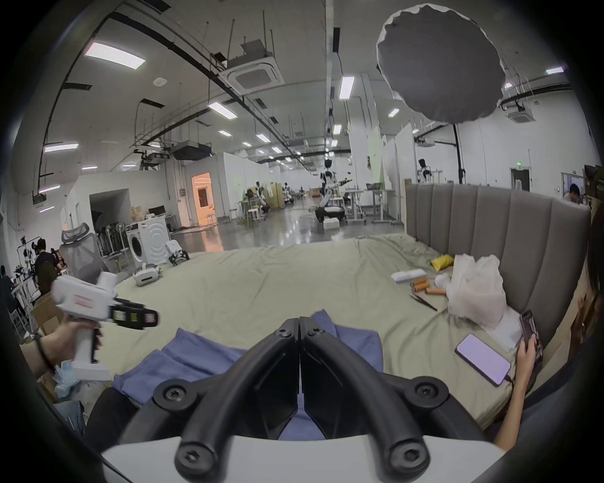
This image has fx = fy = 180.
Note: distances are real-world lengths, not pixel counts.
[request] Based on this photo, what's the distance between the spot at pixel (320, 305) and the spot at pixel (233, 183)? Roughly is fine.
[reply] It comes to 7.5 metres.
[request] Determine whether the spot at pixel (317, 101) is located at a distance greater than 10 metres from the camera. Yes or no?
[reply] No.
[request] Can you measure the spot at pixel (258, 157) to the spot at pixel (327, 197)? Roughly is fine.
[reply] I'd say 4.7 metres.
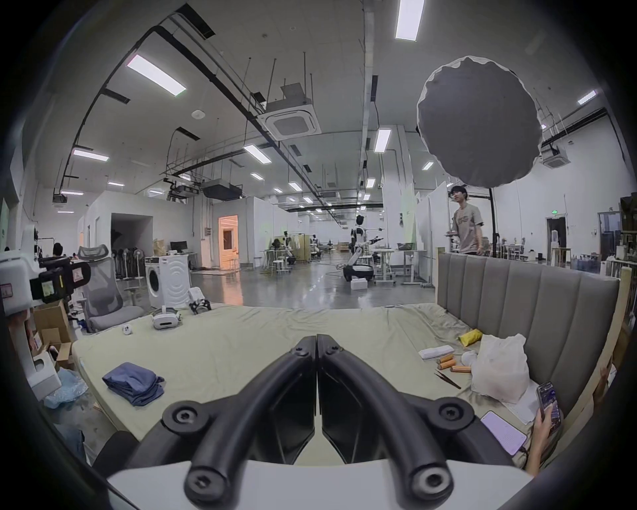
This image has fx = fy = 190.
[request] Based on this photo, what's the distance between the spot at pixel (426, 178) and the spot at pixel (276, 132)? Roughly is fine.
[reply] It comes to 6.6 metres.
[request] Determine whether the spot at pixel (276, 132) is located at a distance greater than 2.6 metres from the camera. Yes or no?
[reply] Yes.
[request] Can you measure the spot at pixel (420, 108) to the spot at pixel (454, 143)? Roughly is fine.
[reply] I'd say 0.3 metres.
